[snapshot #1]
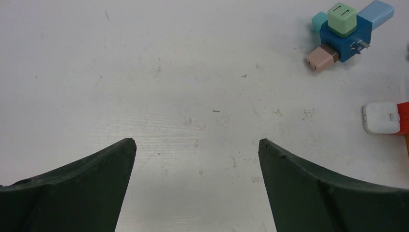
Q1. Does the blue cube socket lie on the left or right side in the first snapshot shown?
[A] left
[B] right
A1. [B]

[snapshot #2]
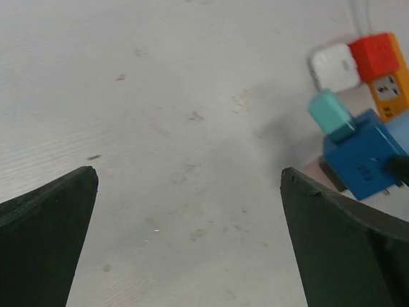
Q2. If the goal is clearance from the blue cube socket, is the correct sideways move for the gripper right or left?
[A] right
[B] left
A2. [B]

